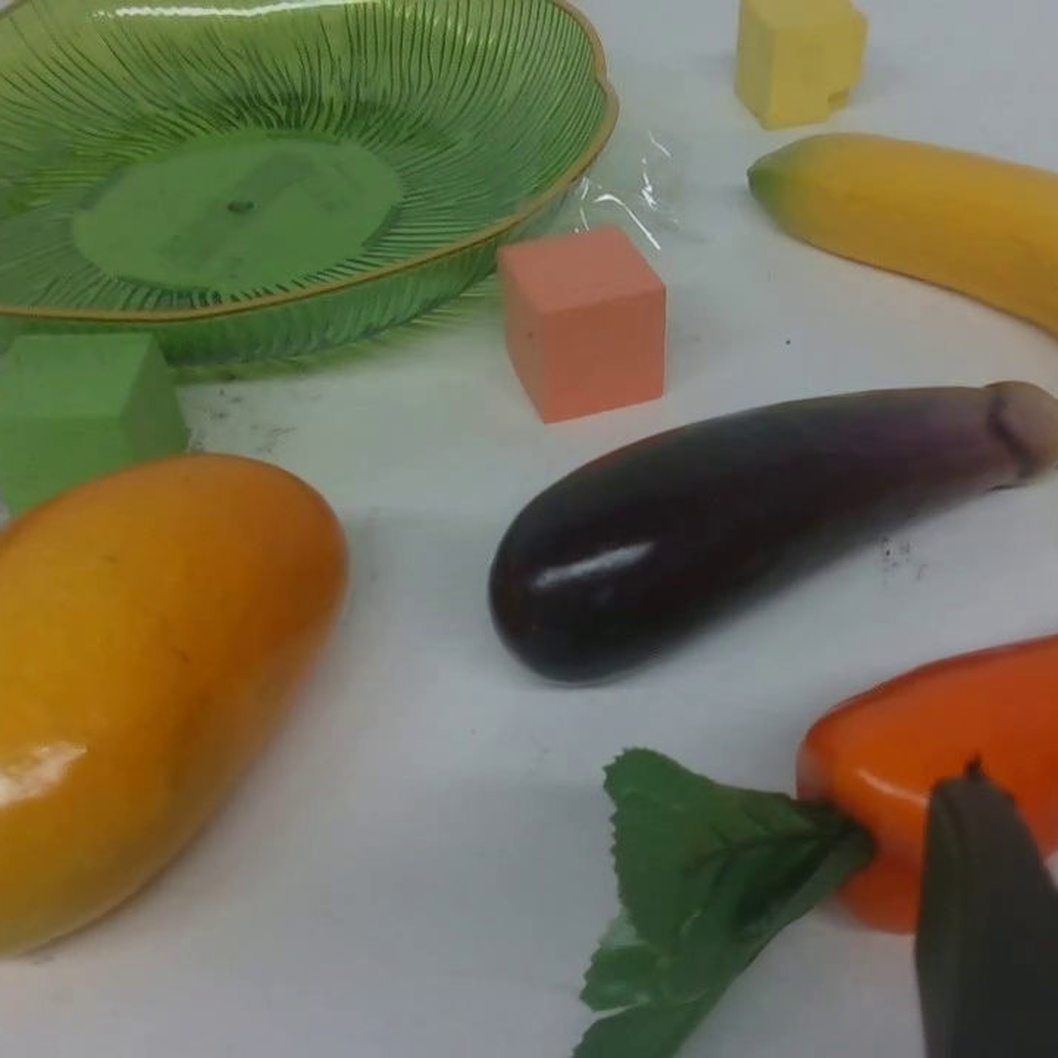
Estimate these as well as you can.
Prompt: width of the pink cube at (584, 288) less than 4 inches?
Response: yes

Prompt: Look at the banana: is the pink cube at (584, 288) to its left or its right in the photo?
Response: left

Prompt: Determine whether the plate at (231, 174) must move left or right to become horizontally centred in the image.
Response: right

